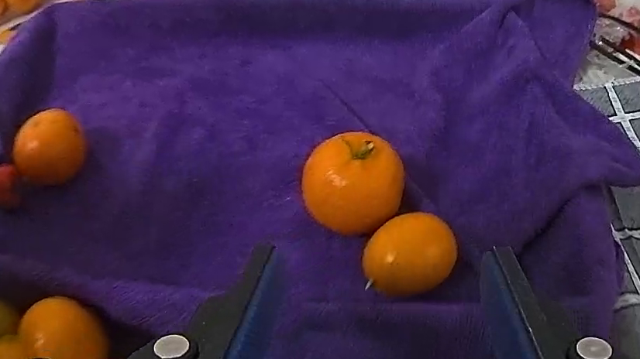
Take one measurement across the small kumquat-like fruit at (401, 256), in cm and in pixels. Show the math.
Real size ≈ 3.6 cm
Endpoints: (363, 268), (457, 241)
Size in the image = sqrt((457 - 363)^2 + (268 - 241)^2) = 98 px
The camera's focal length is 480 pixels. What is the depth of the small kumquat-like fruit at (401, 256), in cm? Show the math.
Depth = focal length * real size / size in the image = 480 * 3.6 / 98 = 17.6 cm
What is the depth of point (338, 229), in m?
0.19
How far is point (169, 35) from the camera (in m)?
0.29
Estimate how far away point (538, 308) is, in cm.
8.7
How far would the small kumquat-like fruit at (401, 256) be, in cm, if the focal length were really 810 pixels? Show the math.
Depth = focal length * real size / size in the image = 810 * 3.6 / 98 = 29.8 cm
